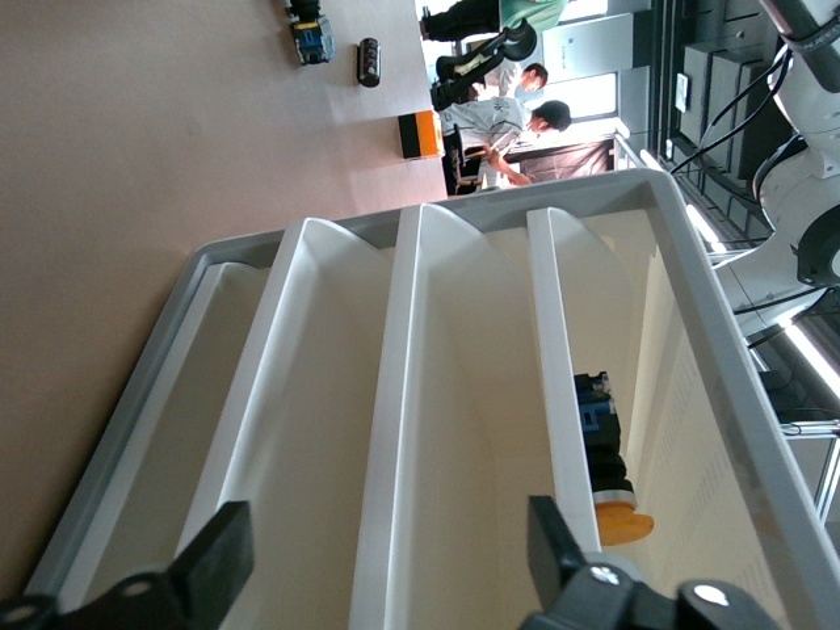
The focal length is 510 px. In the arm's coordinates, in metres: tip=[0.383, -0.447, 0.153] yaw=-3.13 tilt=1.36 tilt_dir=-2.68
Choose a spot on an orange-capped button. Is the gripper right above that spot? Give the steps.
Orange-capped button: at (610, 487)
Where the gripper would land: (1, 518)
Offset right in the picture ~ 0.095 m
Offset up in the picture ~ 0.008 m
Picture right, in the arm's axes = (cos(yaw), sin(yaw)) = (cos(-3.13), sin(-3.13)) = (-1.000, -0.012)
Picture up, in the arm's axes = (-sin(yaw), cos(yaw)) = (0.012, -1.000)
Move = offset right * picture right + offset up * picture up = 0.095 * (-1.000, -0.012) + 0.008 * (0.012, -1.000) = (-0.095, -0.009) m
New position = tip + move = (0.383, -0.447) + (-0.095, -0.009) = (0.288, -0.456) m
Length of the move = sqrt((-0.095)**2 + (-0.009)**2) = 0.095 m
Lined up (within 0.02 m)? 0.095 >= 0.02, so no
